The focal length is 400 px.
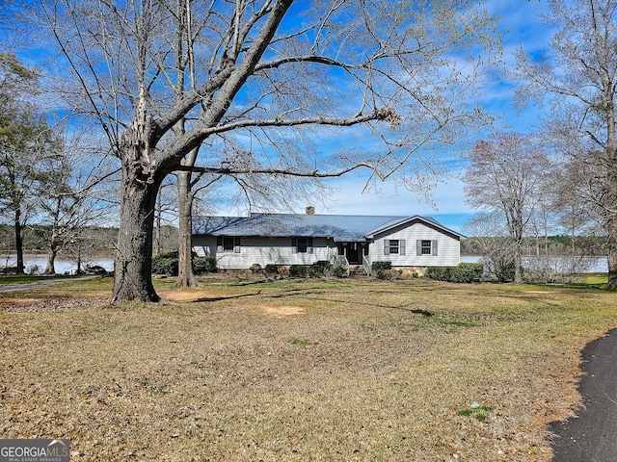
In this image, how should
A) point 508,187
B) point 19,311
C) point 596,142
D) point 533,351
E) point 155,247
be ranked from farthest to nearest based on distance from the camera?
1. point 155,247
2. point 508,187
3. point 596,142
4. point 19,311
5. point 533,351

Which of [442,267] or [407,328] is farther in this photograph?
[442,267]

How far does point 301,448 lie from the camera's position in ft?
11.0

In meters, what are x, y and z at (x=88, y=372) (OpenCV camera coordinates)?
(-2.73, 1.76, 5.01)

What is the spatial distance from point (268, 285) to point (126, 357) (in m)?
14.4

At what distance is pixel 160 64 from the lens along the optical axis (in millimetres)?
10602

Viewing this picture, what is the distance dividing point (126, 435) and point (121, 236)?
7.57 meters

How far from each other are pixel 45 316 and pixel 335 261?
21648 mm

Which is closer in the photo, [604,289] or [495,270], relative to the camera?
[604,289]

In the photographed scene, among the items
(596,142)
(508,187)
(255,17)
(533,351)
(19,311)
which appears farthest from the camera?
(508,187)

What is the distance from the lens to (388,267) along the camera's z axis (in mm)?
28484

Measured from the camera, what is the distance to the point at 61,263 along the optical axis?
43.2 m

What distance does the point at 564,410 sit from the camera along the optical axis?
14.3ft

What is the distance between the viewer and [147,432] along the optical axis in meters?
3.57

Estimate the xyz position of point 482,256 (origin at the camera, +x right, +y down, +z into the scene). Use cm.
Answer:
(1296, 190, 3014)

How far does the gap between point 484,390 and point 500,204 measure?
24954 millimetres

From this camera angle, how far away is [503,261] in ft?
92.3

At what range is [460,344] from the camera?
7.86m

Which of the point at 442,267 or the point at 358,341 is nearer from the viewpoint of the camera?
the point at 358,341

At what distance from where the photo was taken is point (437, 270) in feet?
89.5

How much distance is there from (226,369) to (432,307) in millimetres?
8572

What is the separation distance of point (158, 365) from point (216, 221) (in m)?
25.3

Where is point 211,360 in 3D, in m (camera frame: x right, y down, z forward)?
(-1.43, 1.92, 5.99)
